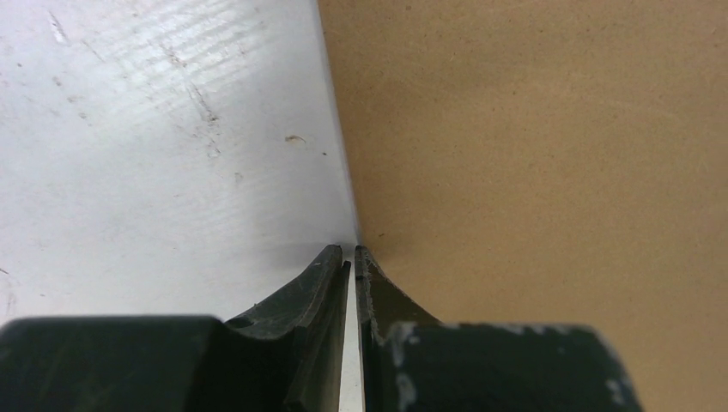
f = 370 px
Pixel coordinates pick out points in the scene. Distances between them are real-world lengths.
Prompt: Any idea how far the spot at (603, 124) is from the spot at (210, 304)?
Response: 16.7 cm

Prompt: Tell me the distance from the camera to the spot at (498, 210).
Response: 14.8 cm

Prompt: please estimate depth for the spot at (130, 212)
Response: 12.7 cm

Prompt: Measure how far the spot at (46, 118) and the spot at (498, 210) are from each other.
Response: 15.6 cm

Prompt: Please identify which of the spot at (210, 304) and the spot at (46, 118) is nearest the camera.
Response: The spot at (46, 118)

Prompt: Could you tell me how far apart the spot at (171, 142) and the spot at (366, 287) really are?
Response: 7.8 cm

Prompt: the spot at (171, 142) vs the spot at (366, 287), which is further away
Response: The spot at (171, 142)

Prompt: Where along the depth axis is the spot at (603, 124), counting from the camera?
Response: 13.6 cm

